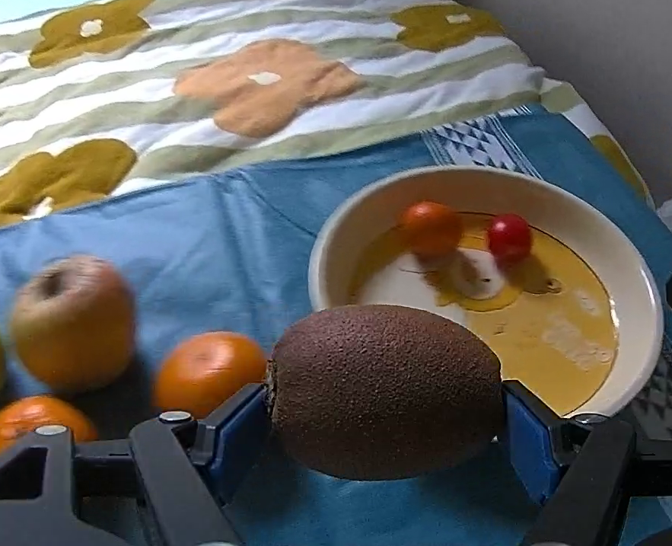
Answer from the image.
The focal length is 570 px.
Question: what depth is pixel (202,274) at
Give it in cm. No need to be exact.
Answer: 35

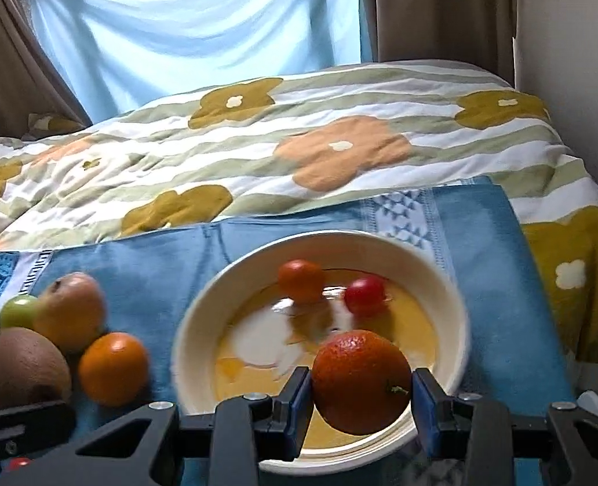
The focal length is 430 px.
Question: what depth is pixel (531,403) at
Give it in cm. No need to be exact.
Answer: 23

